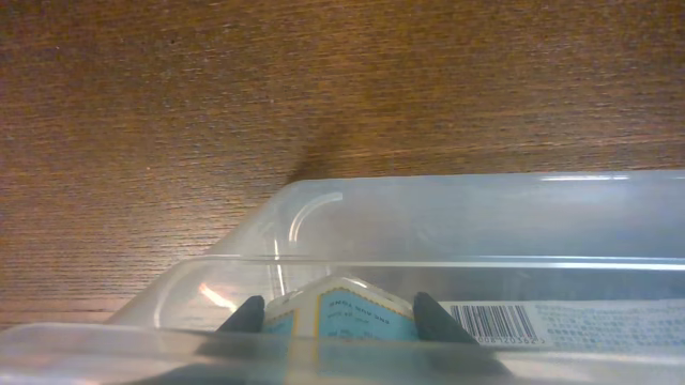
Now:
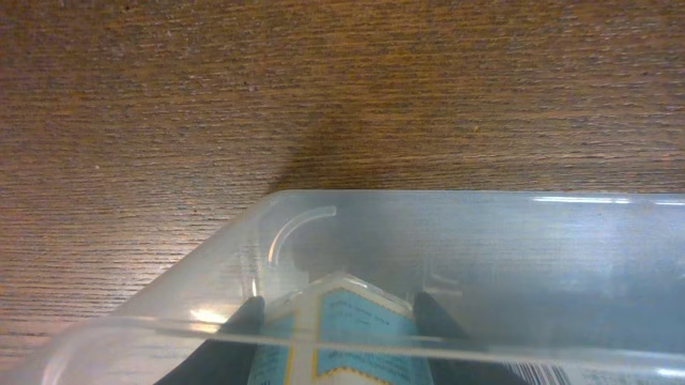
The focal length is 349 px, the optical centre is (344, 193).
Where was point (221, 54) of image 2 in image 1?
[247, 74]
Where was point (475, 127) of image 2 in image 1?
[450, 125]
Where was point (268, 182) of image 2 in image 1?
[286, 175]
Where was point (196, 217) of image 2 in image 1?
[229, 206]
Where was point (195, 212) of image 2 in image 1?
[228, 201]
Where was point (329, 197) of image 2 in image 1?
[336, 185]
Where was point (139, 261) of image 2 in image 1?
[182, 245]
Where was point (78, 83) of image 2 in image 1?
[133, 102]
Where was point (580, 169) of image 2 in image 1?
[535, 155]
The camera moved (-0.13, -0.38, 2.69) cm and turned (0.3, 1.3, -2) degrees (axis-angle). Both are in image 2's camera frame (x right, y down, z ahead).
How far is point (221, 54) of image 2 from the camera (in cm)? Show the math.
In image 1: (247, 74)
Lens distortion: small
Corrected for the turn = (247, 74) rotated by (-0.3, -1.3, 2) degrees = (243, 72)
Disparity in x = 243 − 221 = 22 px
Pixels from centre = 243 − 344 = -101 px
Depth = (focal length × move right − pixels from centre × move ahead) / disparity = (349 × (-0.13) − (-101) × 2.69) / 22 = (-45.37 − (-271.69)) / 22 = 226.32 / 22 = 10.3 cm
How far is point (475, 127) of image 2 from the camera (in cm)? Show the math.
In image 1: (450, 125)
Lens distortion: small
Corrected for the turn = (450, 125) rotated by (-0.3, -1.3, 2) degrees = (444, 131)
Disparity in x = 444 − 475 = -31 px
Pixels from centre = 444 − 344 = 100 px
Depth = (focal length × move right − pixels from centre × move ahead) / disparity = (349 × (-0.13) − 100 × 2.69) / (-31) = (-45.37 − 269) / (-31) = -314.37 / (-31) = 10.1 cm
